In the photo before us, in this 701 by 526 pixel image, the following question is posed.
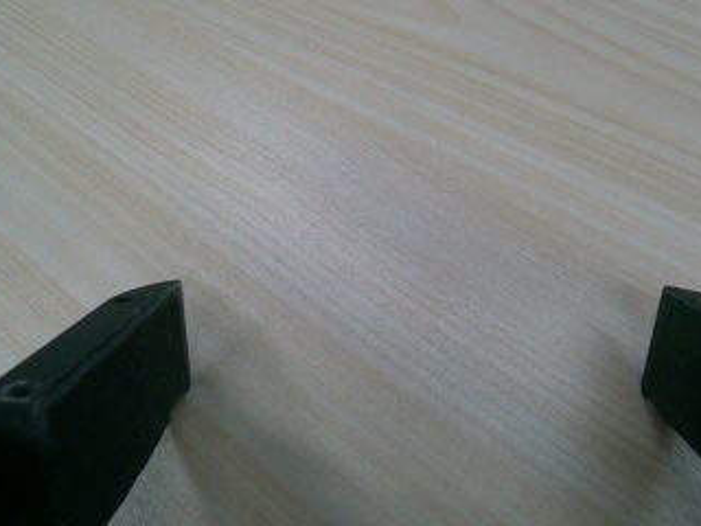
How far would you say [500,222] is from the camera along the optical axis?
11.5 cm

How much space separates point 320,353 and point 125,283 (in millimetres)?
49

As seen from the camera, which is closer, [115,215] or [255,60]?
[115,215]

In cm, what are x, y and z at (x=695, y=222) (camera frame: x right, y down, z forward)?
(8.5, -1.0, 11.4)

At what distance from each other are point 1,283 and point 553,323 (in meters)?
0.13

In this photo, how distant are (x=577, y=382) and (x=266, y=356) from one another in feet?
0.21

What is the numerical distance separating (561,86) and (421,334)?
8.7 cm

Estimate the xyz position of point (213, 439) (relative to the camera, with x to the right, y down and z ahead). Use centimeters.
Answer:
(-2.7, 3.5, 9.5)

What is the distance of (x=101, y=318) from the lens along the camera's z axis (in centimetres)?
6.8

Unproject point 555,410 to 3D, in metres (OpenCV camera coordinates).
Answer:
(0.041, 0.030, 0.094)

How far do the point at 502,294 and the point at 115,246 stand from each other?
9.2 cm

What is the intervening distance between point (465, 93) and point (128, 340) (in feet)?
0.37

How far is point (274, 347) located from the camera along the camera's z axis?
10.3 cm

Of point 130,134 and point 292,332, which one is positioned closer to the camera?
point 292,332

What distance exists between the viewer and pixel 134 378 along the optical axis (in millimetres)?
67

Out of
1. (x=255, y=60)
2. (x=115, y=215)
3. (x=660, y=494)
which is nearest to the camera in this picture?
(x=660, y=494)

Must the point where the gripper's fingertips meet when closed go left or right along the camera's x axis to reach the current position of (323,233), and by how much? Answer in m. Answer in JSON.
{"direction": "left", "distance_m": 0.019}

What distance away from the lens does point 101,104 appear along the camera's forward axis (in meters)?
0.14

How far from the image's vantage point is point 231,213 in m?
0.12

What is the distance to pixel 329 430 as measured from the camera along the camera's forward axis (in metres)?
0.10

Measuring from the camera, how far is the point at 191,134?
5.15 inches

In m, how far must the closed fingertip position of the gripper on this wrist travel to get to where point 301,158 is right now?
0.04

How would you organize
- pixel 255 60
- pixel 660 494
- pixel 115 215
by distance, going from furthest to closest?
pixel 255 60 → pixel 115 215 → pixel 660 494

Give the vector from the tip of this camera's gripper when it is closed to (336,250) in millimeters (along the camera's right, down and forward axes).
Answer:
(-16, -9, 1)

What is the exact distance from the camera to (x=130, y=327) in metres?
0.07

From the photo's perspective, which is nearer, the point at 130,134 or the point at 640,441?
the point at 640,441

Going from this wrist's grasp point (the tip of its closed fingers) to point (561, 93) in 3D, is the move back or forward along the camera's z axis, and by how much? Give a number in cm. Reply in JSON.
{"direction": "forward", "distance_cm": 2.3}
